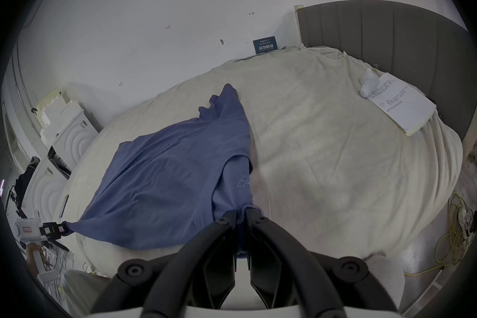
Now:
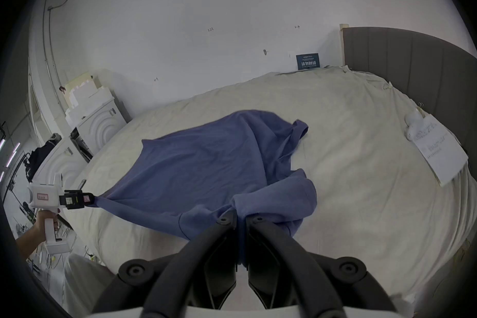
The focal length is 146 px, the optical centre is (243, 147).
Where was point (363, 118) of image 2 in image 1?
[313, 84]
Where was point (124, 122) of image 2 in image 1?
[96, 133]
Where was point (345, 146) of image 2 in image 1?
[293, 110]
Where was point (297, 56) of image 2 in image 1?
[254, 41]
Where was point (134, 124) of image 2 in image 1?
[105, 132]
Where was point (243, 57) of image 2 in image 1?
[202, 49]
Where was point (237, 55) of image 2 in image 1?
[195, 48]
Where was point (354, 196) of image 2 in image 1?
[303, 152]
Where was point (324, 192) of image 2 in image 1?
[272, 153]
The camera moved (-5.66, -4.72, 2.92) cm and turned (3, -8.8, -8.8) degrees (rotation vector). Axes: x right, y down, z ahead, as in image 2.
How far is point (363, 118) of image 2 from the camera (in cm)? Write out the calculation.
Same point in image 1: (313, 84)
Lens distortion: too large to triangulate
Estimated depth ≈ 33.1 cm
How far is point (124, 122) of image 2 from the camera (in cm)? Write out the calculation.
Same point in image 1: (96, 133)
Lens distortion: too large to triangulate
Estimated depth ≈ 127.8 cm
